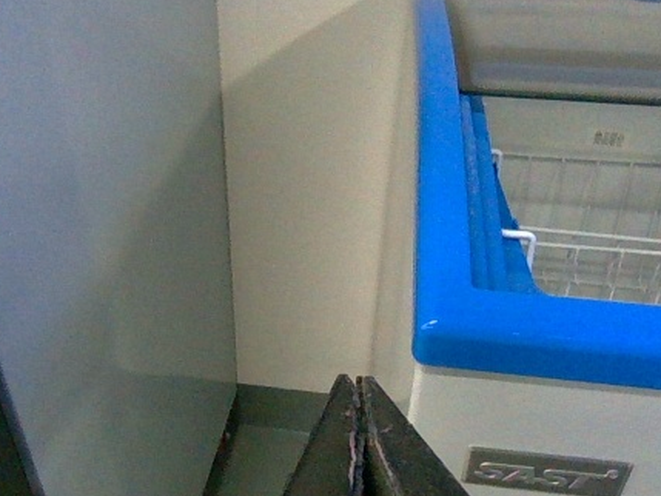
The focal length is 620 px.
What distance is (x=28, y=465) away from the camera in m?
0.402

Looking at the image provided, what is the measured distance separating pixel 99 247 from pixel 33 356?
111 millimetres

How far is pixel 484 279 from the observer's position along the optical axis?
0.264 metres

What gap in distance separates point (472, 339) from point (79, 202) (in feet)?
1.047

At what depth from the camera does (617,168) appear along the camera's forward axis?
2.415 feet

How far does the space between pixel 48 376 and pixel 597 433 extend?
0.344m

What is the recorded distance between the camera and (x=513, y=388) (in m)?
0.246

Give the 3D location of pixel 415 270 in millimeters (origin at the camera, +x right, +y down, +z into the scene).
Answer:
(36, 10, 268)

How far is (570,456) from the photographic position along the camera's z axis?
0.263 m

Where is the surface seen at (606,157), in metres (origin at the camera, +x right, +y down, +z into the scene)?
(0.316, -0.103, 0.725)

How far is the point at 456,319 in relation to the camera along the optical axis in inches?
9.28

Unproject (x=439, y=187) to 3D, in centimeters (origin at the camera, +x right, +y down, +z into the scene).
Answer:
(5.5, -3.0, 31.5)

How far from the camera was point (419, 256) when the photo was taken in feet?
0.882

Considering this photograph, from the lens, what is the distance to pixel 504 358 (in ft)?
0.775

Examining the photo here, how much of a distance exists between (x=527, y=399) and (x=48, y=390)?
1.064 feet

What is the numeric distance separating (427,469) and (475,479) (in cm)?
22.3

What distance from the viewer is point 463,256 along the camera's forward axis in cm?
26.8

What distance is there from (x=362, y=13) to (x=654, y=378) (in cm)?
59.9
